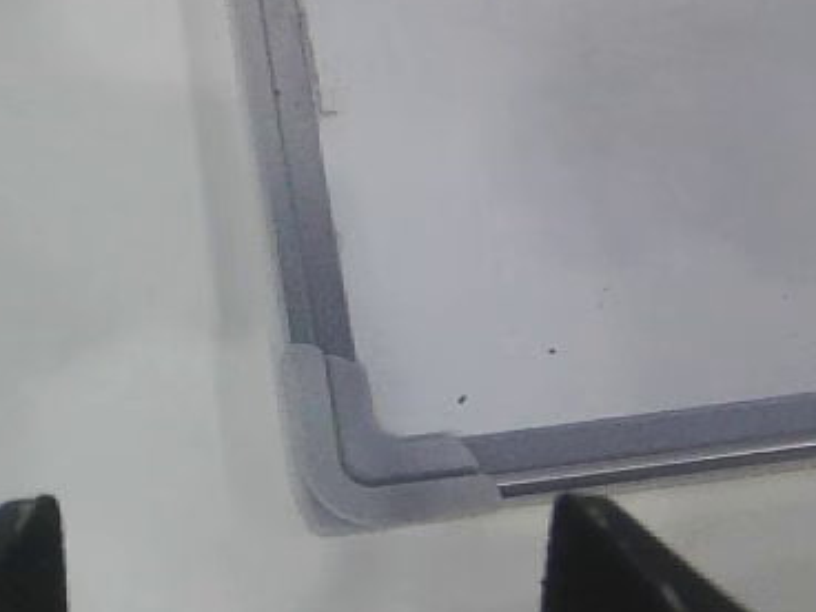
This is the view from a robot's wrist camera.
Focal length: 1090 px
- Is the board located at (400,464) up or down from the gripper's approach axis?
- Go down.
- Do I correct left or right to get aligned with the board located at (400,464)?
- Right, as far as I can tell.
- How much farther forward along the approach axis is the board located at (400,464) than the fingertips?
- 13.7 centimeters ahead.
